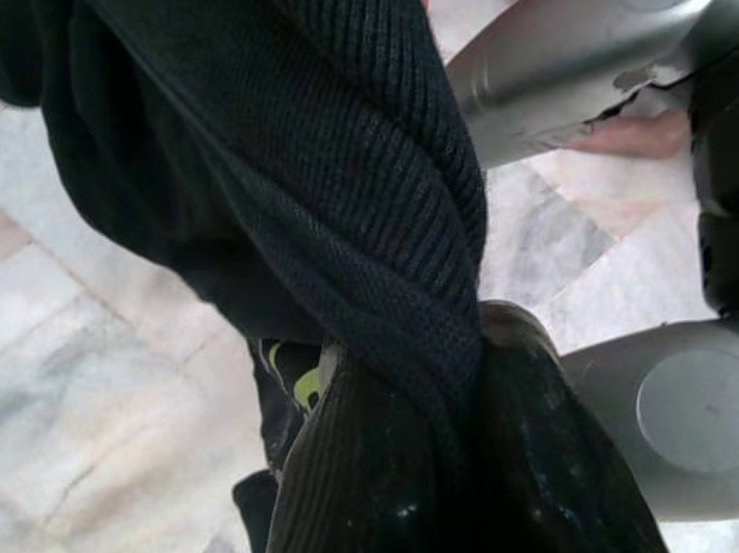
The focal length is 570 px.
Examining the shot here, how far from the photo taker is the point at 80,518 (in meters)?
0.760

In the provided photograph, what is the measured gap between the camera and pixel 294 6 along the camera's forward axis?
68mm

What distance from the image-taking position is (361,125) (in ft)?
0.220

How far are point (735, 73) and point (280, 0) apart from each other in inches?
10.93

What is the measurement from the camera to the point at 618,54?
299mm

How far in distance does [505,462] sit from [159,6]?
0.083m

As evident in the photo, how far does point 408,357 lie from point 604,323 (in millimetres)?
904

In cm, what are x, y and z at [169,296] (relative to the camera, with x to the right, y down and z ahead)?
(-29.2, 3.0, 84.0)

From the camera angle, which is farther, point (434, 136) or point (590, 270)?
point (590, 270)

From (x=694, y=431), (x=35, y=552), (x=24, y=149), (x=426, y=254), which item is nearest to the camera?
(x=426, y=254)

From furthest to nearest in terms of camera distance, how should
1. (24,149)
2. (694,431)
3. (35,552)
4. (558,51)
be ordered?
(24,149) → (35,552) → (558,51) → (694,431)

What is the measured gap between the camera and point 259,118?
7.4 cm

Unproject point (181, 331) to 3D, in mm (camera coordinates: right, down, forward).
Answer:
(-271, 81, 830)

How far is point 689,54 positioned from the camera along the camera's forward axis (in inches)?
11.17

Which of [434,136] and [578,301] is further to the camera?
[578,301]

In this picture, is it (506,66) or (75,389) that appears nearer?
(506,66)

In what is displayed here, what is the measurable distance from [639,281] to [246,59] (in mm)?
948

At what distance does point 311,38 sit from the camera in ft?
0.223

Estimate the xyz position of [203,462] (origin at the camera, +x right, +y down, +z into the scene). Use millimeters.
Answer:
(-231, 259, 788)

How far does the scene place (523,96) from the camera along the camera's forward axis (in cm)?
36.0

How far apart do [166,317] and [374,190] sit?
82.5 centimetres

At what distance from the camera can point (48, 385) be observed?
800 mm
